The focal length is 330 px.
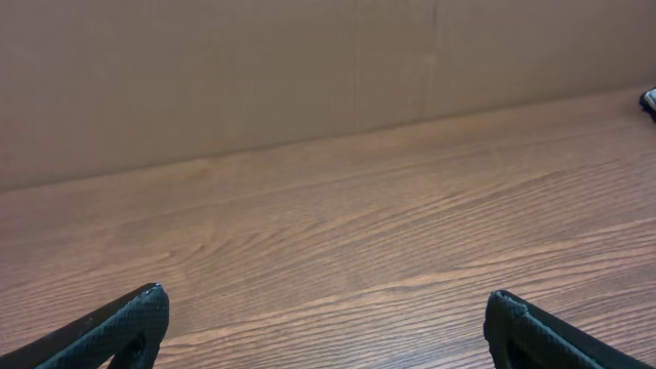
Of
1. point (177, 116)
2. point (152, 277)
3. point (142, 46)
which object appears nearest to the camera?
point (152, 277)

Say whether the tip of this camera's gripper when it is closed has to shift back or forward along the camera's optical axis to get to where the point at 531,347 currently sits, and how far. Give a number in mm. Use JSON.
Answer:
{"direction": "back", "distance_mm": 20}

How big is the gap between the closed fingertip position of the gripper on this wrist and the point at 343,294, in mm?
232

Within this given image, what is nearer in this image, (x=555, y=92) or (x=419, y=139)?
(x=419, y=139)

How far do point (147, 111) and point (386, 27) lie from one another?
419mm

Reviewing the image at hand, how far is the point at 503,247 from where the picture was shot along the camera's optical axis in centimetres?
35.3

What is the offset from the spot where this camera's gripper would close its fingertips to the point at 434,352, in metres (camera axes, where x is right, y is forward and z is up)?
(0.083, 0.165, -0.097)

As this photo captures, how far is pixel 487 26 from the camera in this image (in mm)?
602

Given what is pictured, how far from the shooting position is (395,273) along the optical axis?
1.096 ft

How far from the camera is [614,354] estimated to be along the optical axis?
0.061m

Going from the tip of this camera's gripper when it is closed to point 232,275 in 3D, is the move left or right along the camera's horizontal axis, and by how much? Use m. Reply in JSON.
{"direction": "left", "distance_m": 0.101}

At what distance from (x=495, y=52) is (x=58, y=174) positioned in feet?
2.680

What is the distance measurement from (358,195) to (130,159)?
0.405 meters

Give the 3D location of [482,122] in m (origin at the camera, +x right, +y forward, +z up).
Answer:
(0.299, 0.650, 0.125)

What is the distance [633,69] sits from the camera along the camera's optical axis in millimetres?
748

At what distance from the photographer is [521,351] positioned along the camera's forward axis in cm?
8.0

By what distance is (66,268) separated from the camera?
376mm

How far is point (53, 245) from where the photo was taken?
41.4 cm

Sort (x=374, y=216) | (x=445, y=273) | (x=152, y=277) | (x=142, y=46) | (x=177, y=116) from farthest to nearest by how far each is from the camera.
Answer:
(x=177, y=116) > (x=142, y=46) > (x=374, y=216) > (x=152, y=277) > (x=445, y=273)

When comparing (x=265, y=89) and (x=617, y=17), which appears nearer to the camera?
(x=265, y=89)

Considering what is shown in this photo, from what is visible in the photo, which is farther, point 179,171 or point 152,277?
point 179,171

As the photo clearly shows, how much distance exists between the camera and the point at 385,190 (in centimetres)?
46.8

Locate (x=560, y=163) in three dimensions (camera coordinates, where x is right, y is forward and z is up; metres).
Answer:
(0.346, 0.496, 0.034)

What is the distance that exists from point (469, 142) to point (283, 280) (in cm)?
41.4

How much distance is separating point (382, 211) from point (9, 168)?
23.57 inches

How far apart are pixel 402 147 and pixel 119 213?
0.452 m

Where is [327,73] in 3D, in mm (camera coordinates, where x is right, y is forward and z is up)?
(-4, 576, 195)
